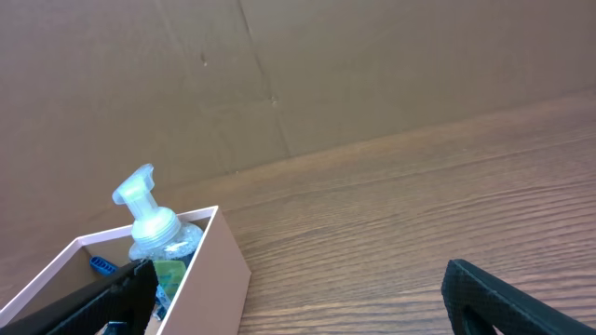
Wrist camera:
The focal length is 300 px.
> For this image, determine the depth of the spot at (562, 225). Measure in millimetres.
304 mm
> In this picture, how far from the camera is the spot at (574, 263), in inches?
10.5 in
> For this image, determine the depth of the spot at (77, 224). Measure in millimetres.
658 mm
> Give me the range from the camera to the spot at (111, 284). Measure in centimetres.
7.5 cm
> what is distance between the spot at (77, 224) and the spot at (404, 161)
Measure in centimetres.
69.2 cm
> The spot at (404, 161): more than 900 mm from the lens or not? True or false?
false
